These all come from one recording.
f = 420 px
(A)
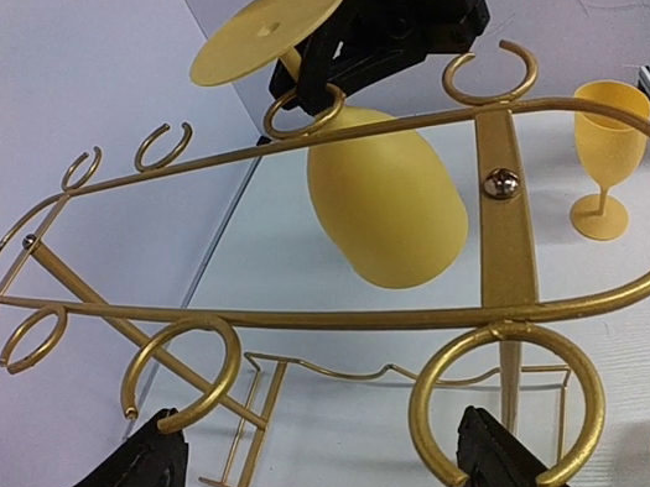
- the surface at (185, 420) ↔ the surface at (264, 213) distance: 60 centimeters
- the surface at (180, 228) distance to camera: 64 centimeters
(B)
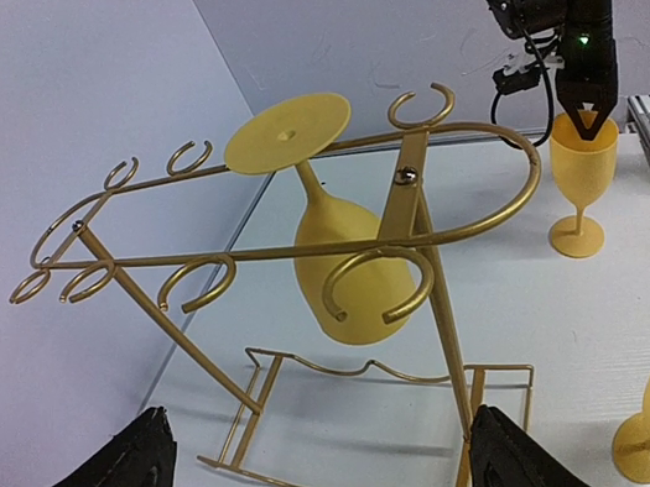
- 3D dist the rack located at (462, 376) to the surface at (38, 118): 56 centimeters
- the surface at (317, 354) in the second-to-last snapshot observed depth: 48 centimeters
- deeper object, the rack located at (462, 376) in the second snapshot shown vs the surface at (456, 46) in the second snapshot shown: the surface at (456, 46) in the second snapshot shown
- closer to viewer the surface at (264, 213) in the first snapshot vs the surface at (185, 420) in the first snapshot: the surface at (185, 420) in the first snapshot
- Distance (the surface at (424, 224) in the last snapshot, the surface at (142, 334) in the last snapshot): 56 centimeters
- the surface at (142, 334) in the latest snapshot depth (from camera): 60 centimeters
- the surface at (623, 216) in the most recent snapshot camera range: 47 centimeters
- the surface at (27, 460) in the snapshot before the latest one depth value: 37 centimeters
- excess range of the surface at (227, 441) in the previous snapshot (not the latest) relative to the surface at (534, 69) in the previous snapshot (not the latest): 32 centimeters
